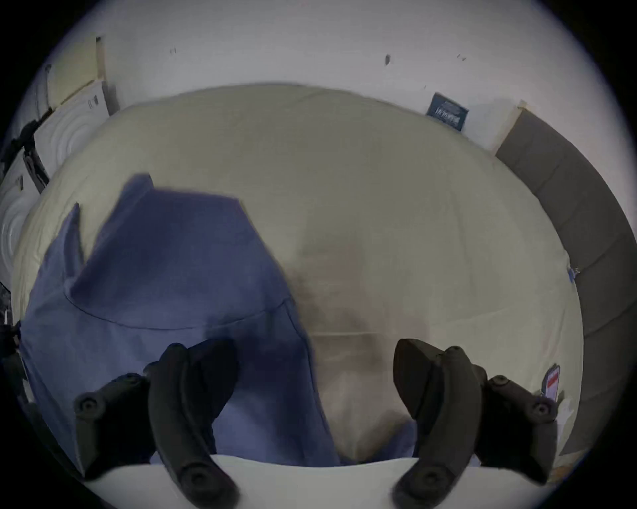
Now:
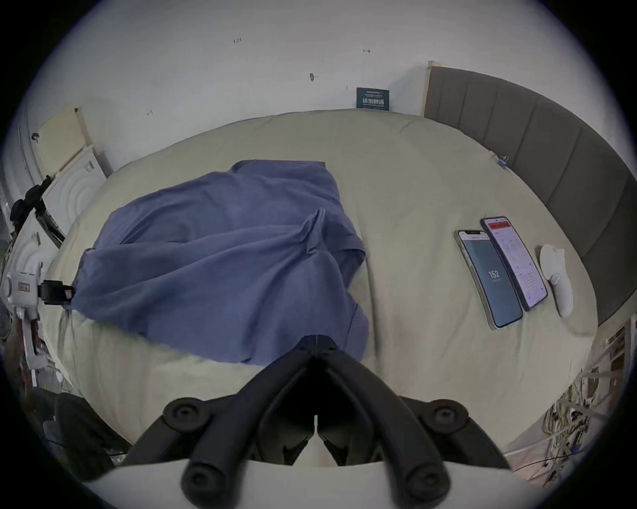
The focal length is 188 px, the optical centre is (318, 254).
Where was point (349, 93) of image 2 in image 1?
[424, 96]
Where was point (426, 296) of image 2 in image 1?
out of view
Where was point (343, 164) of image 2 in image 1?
[460, 248]
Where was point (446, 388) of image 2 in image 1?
out of view
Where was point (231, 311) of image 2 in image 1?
out of view
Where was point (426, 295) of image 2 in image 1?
out of view
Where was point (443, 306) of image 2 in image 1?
out of view
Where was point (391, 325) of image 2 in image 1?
out of view
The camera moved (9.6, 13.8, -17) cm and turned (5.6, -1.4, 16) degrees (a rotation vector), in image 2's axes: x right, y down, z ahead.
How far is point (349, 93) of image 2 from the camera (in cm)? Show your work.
In image 1: (424, 96)
Lens distortion: too large to triangulate
Depth ≈ 71.6 cm
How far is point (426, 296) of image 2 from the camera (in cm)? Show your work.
In image 1: out of view, so can't triangulate
Depth ≈ 17.2 cm
